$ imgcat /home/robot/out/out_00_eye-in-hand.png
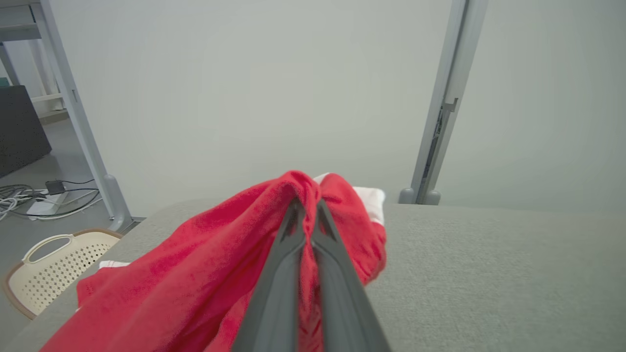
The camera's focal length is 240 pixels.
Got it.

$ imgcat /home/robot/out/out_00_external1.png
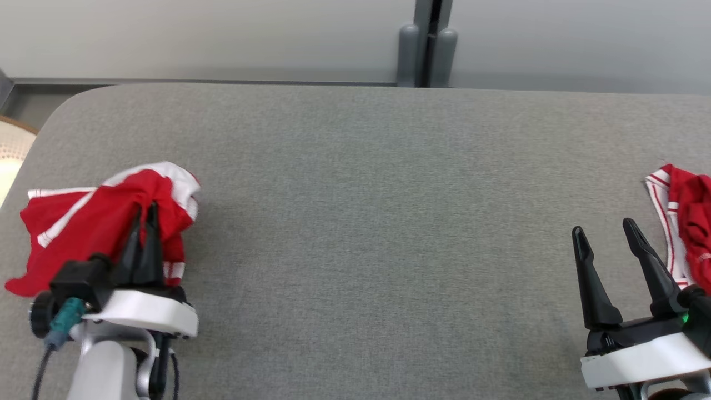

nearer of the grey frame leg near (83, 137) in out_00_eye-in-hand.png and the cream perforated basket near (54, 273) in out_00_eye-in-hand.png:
The cream perforated basket
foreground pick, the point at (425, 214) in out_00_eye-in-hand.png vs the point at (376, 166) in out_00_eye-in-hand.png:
The point at (425, 214) in out_00_eye-in-hand.png
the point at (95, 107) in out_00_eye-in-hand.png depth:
68.8 cm
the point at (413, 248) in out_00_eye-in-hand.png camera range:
30.4 cm
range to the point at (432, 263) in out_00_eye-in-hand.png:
27.9 cm
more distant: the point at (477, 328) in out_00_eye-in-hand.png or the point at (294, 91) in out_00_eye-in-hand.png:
The point at (294, 91) in out_00_eye-in-hand.png
